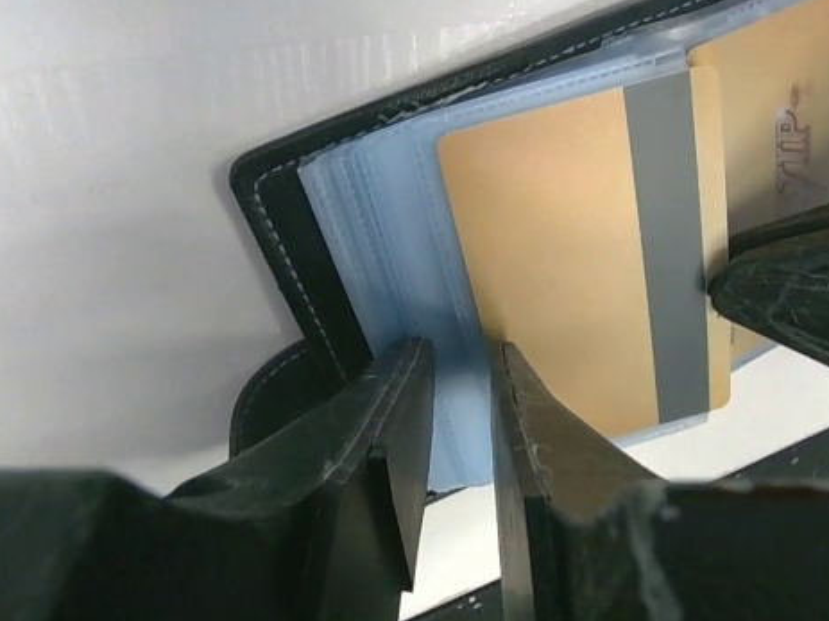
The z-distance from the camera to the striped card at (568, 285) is 15cm.
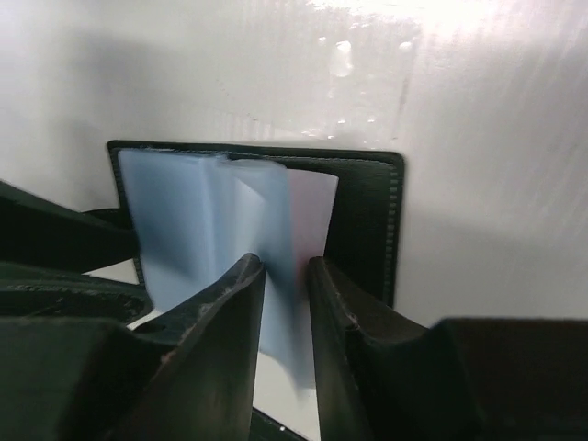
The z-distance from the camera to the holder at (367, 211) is 14cm.
